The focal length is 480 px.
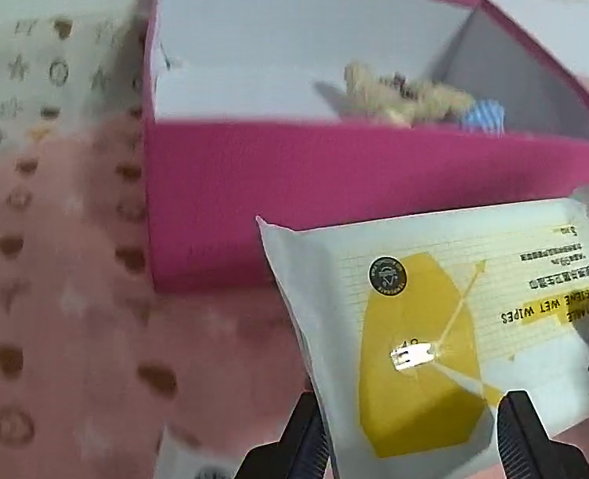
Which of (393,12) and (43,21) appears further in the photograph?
(393,12)

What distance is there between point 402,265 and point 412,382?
0.101 feet

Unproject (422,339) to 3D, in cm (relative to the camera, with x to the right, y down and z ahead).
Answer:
(3.2, 2.6, 11.9)

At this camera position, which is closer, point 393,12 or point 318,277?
point 318,277

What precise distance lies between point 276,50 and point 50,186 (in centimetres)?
22.4

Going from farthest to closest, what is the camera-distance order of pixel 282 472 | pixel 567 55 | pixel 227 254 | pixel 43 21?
pixel 567 55, pixel 43 21, pixel 227 254, pixel 282 472

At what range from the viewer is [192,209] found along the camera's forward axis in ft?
0.68

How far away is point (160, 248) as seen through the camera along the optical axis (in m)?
0.22

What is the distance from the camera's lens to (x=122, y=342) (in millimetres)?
222

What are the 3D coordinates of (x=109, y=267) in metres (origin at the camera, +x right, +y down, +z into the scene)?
(-0.103, 0.013, 0.252)

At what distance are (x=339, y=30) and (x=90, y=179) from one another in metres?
0.25

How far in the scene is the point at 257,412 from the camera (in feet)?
0.68

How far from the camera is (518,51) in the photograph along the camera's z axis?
357mm

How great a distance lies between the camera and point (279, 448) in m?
0.09

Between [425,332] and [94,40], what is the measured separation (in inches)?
14.64

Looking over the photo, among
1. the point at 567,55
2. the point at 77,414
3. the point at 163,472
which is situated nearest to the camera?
the point at 163,472

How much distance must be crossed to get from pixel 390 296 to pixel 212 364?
127mm

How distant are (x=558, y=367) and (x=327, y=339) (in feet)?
0.24

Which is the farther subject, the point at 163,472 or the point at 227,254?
the point at 227,254

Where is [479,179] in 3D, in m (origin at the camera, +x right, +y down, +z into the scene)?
(0.094, -0.032, 0.234)

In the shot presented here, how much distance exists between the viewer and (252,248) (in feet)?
0.77

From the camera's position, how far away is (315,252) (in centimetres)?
12.0

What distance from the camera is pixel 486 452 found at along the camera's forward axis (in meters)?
0.11
